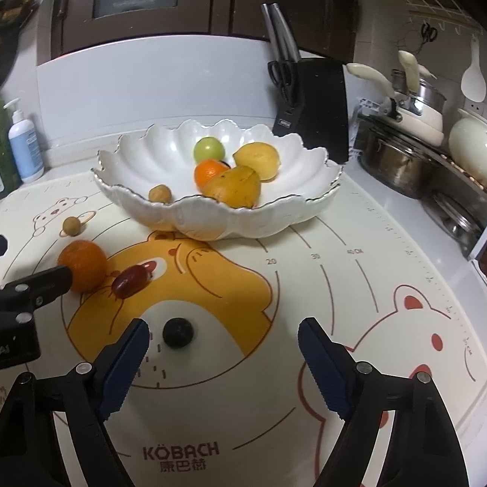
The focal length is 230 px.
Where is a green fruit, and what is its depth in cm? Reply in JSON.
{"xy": [208, 147], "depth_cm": 30.7}
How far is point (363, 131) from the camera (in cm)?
43.1
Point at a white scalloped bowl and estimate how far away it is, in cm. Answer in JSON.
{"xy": [152, 159], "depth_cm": 31.2}
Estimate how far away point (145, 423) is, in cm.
10.8
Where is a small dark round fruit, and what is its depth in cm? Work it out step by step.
Position in the image: (179, 332)
Endpoints: (178, 317), (178, 348)
Apparent size = 348 − 317 = 31 px
True size ≈ 2.1 cm
Depth = focal length × true size / apparent size = 230 × 2.1 / 31 = 15.6 cm
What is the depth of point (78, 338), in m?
0.14
